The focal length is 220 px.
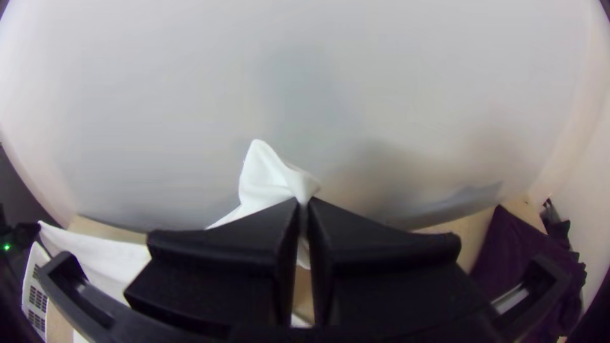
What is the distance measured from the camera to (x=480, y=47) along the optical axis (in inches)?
6.95

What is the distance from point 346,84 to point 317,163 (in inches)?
4.23

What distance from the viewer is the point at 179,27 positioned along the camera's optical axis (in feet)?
0.522

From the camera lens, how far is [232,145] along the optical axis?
0.251 metres

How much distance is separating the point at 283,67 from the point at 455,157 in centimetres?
28.7

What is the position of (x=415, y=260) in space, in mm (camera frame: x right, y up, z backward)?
(23, -24, -36)

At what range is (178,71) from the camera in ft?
0.617

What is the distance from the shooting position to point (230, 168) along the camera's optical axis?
0.272m

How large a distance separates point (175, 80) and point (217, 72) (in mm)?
51

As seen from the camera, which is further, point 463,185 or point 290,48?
point 463,185

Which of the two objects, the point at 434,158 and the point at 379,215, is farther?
the point at 379,215

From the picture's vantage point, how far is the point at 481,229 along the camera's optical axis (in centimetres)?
24.9

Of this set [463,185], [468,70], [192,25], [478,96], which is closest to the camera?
[192,25]

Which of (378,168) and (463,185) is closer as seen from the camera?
(378,168)

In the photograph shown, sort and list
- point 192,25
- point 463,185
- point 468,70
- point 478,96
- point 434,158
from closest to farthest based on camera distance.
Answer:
point 192,25 → point 468,70 → point 478,96 → point 434,158 → point 463,185

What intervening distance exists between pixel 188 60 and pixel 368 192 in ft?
0.962

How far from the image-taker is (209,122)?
0.230 m

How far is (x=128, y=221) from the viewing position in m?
0.363

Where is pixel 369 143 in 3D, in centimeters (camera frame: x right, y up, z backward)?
(7.8, 0.3, -25.8)

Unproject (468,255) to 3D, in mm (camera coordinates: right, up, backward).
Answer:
(245, -164, -227)

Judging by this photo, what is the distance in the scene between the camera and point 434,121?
9.57 inches

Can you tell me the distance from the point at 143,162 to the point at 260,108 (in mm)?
210

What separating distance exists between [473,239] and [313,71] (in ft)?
1.112
